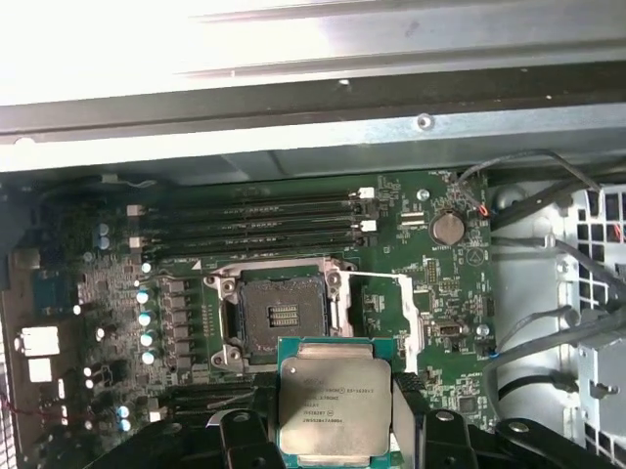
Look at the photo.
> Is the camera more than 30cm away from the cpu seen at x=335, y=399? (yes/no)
no
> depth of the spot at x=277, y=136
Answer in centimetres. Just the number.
11.1
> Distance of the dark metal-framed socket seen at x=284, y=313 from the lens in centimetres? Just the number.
26.1
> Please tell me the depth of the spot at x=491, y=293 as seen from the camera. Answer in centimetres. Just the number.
26.4
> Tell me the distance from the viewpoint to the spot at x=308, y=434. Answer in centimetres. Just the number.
14.5
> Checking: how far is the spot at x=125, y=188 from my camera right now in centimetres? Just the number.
24.5
